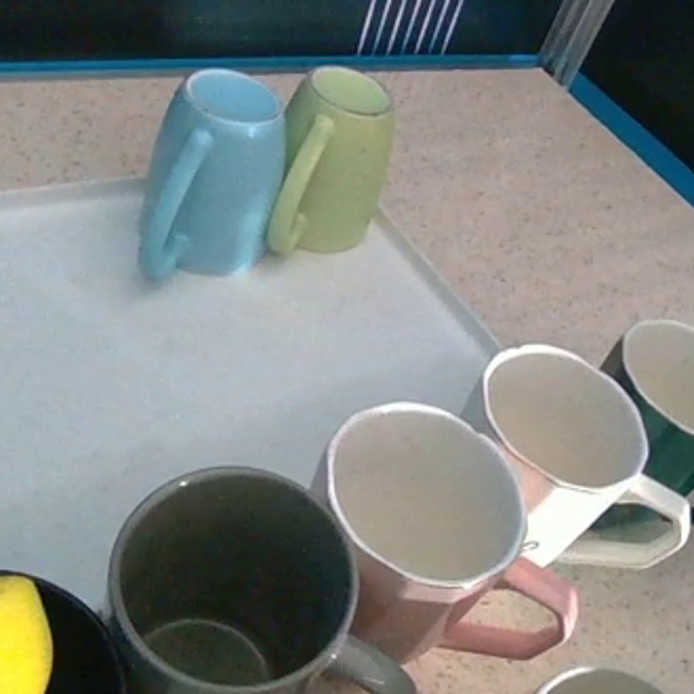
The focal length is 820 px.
Counting only the direction the gripper points, the pale blue mug at pixel [211, 173] is ahead of the jaw tips by 37.9 cm.
Distance from the claw tips to the green mug at pixel [333, 160] is estimated at 44.8 cm.
In the photo, the pale blue mug at pixel [211, 173] is found to the left of the gripper.
